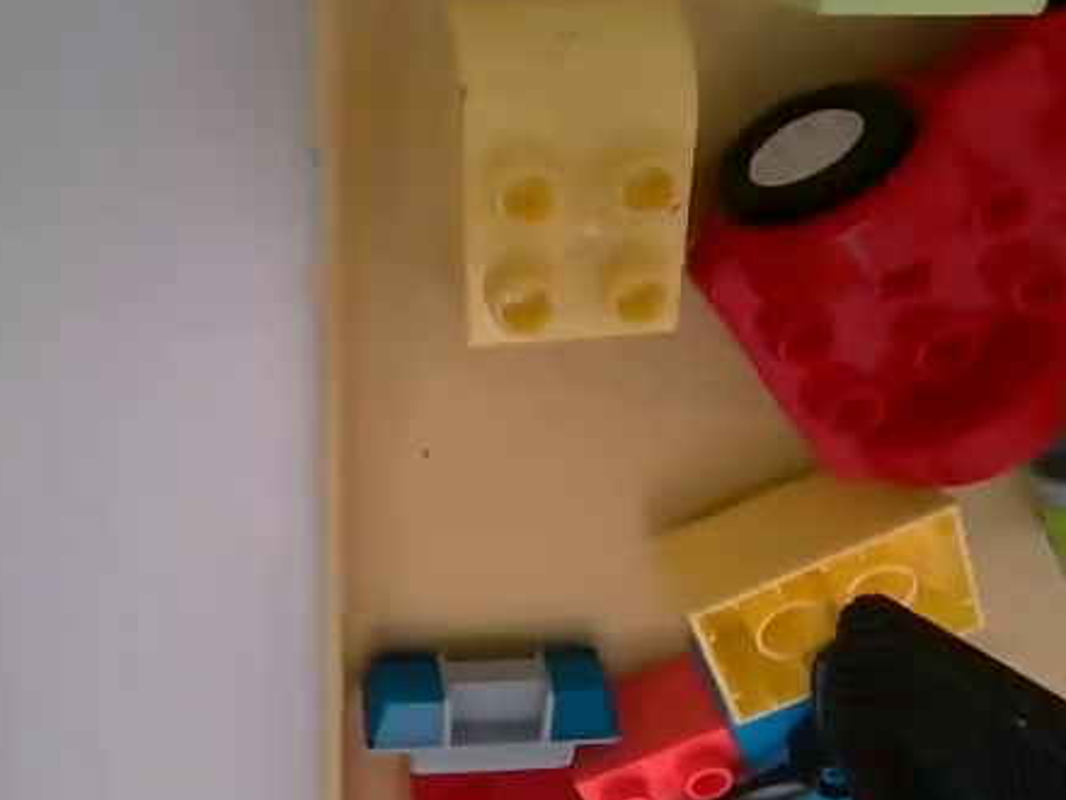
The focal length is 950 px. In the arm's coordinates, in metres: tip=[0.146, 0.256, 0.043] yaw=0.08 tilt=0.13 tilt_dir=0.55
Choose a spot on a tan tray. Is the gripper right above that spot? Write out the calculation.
Tan tray: at (340, 403)
Going straight down, the gripper lands at: (350, 376)
Gap right in the picture ≈ -0.002 m
Gap up in the picture ≈ -0.008 m
Picture right, in the arm's axes = (cos(yaw), sin(yaw)) = (cos(0.08), sin(0.08)) = (0.997, 0.080)
Picture up, in the arm's axes = (-sin(yaw), cos(yaw)) = (-0.080, 0.997)
Move = gap right × picture right + gap up × picture up = -0.002 × (0.997, 0.080) + (-0.008) × (-0.080, 0.997) = (-0.001, -0.008) m
New position = tip + move = (0.146, 0.256) + (-0.001, -0.008) = (0.145, 0.248) m
Distance to move = √((-0.001)² + (-0.008)²) = 0.008 m
Lined up (within 0.02 m)? 0.008 < 0.02, so yes
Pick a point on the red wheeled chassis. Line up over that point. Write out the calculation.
Red wheeled chassis: at (1050, 134)
Going straight down, the gripper lands at: (350, 376)
Gap right in the picture ≈ 0.096 m
Gap up in the picture ≈ 0.039 m
Picture right, in the arm's axes = (cos(yaw), sin(yaw)) = (cos(0.08), sin(0.08)) = (0.997, 0.080)
Picture up, in the arm's axes = (-sin(yaw), cos(yaw)) = (-0.080, 0.997)
Move = gap right × picture right + gap up × picture up = 0.096 × (0.997, 0.080) + 0.039 × (-0.080, 0.997) = (0.093, 0.047) m
New position = tip + move = (0.146, 0.256) + (0.093, 0.047) = (0.239, 0.303) m
Distance to move = √(0.093² + 0.047²) = 0.104 m
Already lined up (within 0.02 m)? 0.104 ≥ 0.02, so no
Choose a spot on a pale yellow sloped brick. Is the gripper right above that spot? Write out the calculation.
Pale yellow sloped brick: at (577, 168)
Going straight down, the gripper lands at: (350, 376)
Gap right in the picture ≈ 0.030 m
Gap up in the picture ≈ 0.036 m
Picture right, in the arm's axes = (cos(yaw), sin(yaw)) = (cos(0.08), sin(0.08)) = (0.997, 0.080)
Picture up, in the arm's axes = (-sin(yaw), cos(yaw)) = (-0.080, 0.997)
Move = gap right × picture right + gap up × picture up = 0.030 × (0.997, 0.080) + 0.036 × (-0.080, 0.997) = (0.027, 0.038) m
New position = tip + move = (0.146, 0.256) + (0.027, 0.038) = (0.173, 0.294) m
Distance to move = √(0.027² + 0.038²) = 0.047 m
Lined up (within 0.02 m)? 0.047 ≥ 0.02, so no
